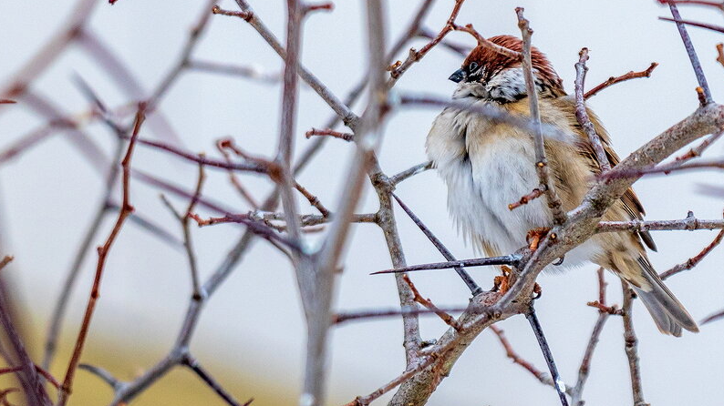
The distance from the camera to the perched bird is 55 cm.
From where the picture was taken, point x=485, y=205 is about 57 cm away.
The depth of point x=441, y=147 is 57 cm.
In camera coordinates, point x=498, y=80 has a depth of 59 cm.
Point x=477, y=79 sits 60 cm from the camera.
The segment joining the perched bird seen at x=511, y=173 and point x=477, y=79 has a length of 6 cm.
